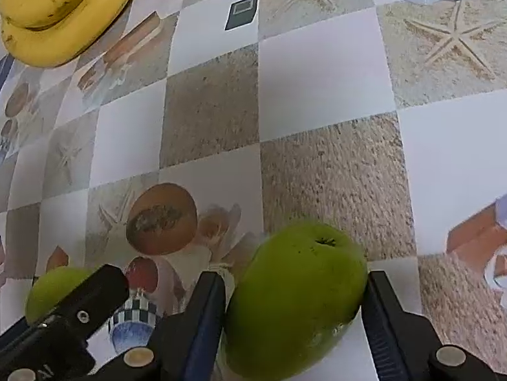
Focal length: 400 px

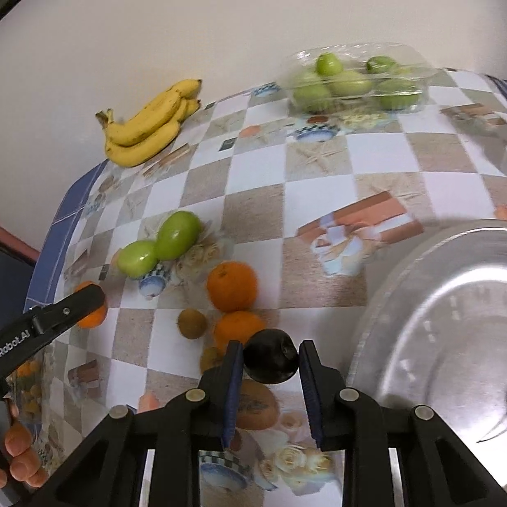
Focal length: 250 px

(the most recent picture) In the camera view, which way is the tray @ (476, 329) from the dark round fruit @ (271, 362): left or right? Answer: Right.
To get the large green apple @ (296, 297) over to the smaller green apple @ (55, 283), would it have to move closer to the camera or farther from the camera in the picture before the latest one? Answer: Farther.
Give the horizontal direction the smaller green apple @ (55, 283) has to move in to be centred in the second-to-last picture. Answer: Right.
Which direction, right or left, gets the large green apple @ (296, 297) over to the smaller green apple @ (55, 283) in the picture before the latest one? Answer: Left.
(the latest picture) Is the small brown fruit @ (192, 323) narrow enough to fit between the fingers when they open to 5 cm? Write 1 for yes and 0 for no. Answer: 1
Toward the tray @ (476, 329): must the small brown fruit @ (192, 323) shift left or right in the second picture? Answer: Right.
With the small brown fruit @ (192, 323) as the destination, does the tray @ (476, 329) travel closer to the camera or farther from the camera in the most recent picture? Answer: Farther.
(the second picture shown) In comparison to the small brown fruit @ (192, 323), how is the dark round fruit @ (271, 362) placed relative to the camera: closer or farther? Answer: Closer.
